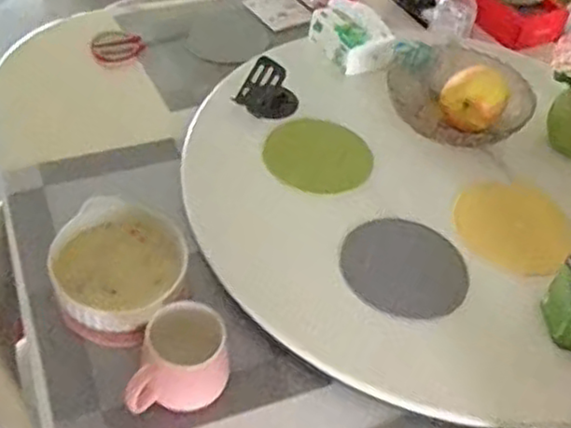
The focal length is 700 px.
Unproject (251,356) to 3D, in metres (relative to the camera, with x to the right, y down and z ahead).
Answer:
(-0.040, 0.164, 0.812)

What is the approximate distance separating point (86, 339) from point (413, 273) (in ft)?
1.278

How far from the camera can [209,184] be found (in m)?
0.942

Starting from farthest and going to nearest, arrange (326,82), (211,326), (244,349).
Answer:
(326,82) > (244,349) > (211,326)

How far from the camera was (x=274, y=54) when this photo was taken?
1.174 metres

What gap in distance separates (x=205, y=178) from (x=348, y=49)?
1.190 feet

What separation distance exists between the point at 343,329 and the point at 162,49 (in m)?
0.642

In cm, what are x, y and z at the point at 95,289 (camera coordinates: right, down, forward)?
(-22.4, 8.9, 81.2)

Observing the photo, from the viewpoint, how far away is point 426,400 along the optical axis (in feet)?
2.627

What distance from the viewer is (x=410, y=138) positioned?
1.045m

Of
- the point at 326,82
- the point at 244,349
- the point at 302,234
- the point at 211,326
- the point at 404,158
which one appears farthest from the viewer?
the point at 326,82

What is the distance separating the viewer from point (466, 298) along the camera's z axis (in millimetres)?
877

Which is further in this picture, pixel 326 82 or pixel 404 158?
pixel 326 82

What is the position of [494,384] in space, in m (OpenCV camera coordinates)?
(0.231, 0.190, 0.819)

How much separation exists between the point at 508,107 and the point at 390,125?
170mm

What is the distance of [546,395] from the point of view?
81.8cm

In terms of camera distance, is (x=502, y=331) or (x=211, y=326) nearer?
(x=211, y=326)

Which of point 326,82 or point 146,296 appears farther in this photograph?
point 326,82

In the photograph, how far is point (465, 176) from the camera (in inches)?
39.31

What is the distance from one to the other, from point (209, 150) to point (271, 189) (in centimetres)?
11.1

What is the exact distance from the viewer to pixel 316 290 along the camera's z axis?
0.859m

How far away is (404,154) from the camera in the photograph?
3.364 feet

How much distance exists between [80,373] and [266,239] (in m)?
0.283
